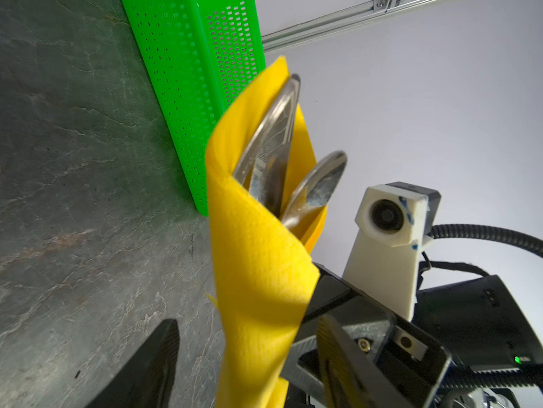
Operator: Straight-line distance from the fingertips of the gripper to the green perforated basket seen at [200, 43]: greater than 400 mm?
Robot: no
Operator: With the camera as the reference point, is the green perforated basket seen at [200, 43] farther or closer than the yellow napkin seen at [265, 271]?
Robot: farther
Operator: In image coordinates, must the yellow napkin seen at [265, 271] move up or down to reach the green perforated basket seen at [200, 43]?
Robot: up
